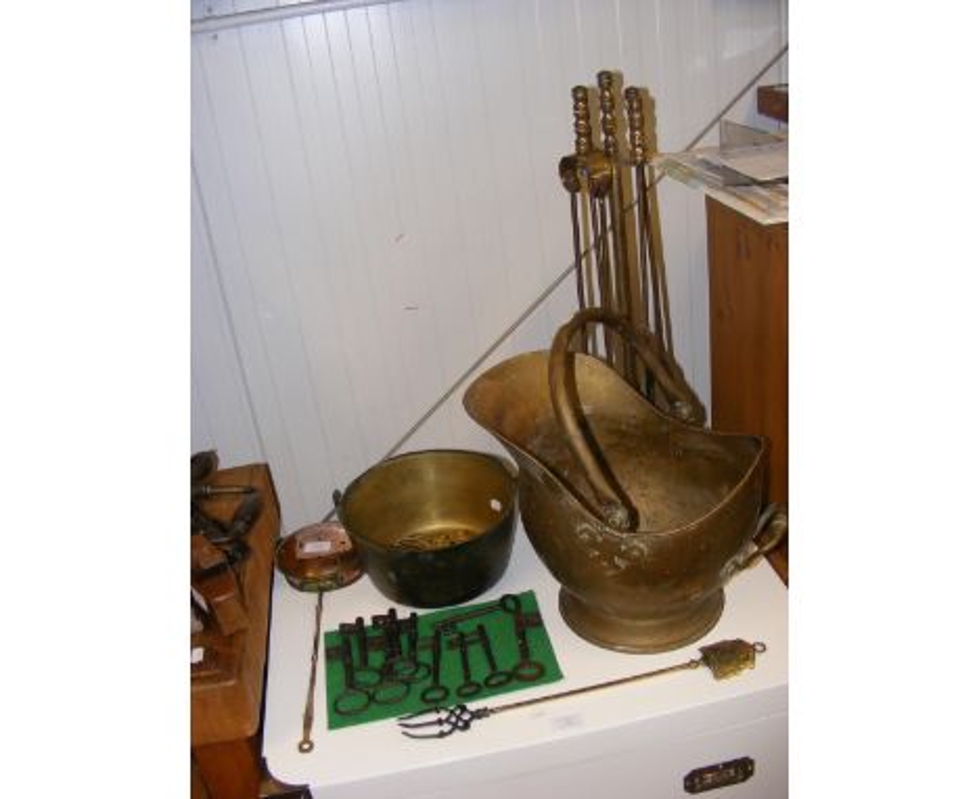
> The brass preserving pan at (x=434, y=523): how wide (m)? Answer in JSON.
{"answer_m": 0.24}
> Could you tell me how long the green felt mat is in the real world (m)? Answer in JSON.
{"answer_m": 0.30}
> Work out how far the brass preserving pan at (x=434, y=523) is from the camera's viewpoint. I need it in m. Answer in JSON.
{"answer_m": 2.05}
